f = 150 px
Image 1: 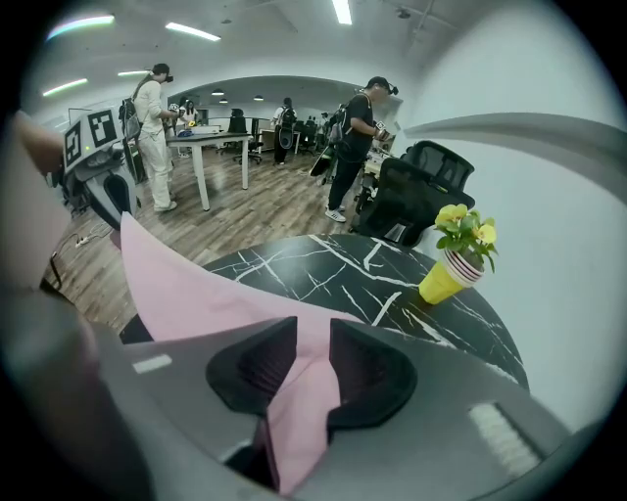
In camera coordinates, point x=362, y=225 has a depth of 106.8 cm.
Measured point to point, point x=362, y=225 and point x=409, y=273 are 84.1 cm apart.
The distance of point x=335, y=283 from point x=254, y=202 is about 184.5 cm.
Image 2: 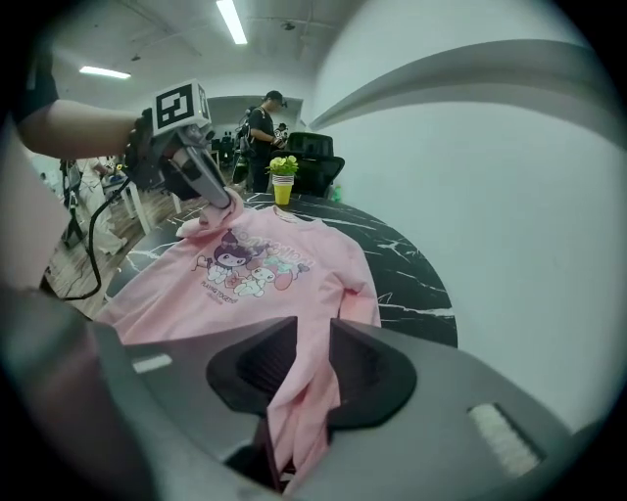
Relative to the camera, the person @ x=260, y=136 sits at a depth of 137.7 cm.
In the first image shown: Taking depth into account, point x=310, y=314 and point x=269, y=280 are 7.3 cm apart.
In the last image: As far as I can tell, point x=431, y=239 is 59.7 cm from the camera.
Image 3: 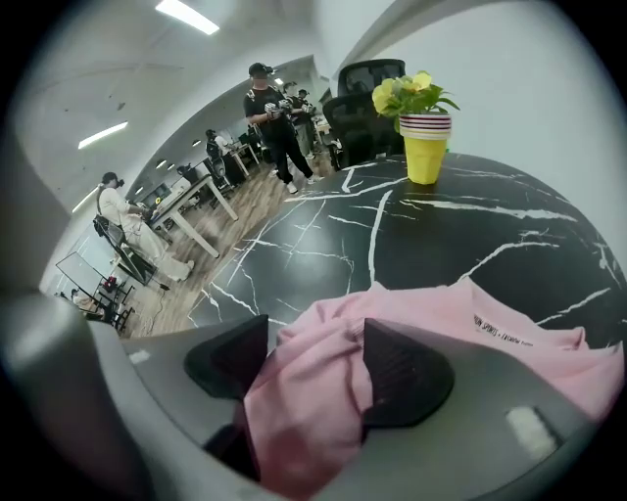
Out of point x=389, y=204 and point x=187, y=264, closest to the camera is point x=389, y=204.
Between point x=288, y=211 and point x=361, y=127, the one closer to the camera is point x=288, y=211.
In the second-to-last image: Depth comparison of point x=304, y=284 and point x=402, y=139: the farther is point x=402, y=139.
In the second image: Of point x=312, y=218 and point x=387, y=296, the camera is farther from point x=312, y=218.
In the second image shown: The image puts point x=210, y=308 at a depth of 17.4 cm.
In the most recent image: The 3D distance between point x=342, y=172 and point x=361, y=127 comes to 57.4 cm.
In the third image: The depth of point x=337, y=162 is 108.6 cm.
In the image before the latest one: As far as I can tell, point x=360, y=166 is 121.6 cm from the camera.
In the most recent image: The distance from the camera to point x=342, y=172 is 29.8 cm.
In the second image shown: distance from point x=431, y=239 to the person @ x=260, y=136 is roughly 185.6 cm
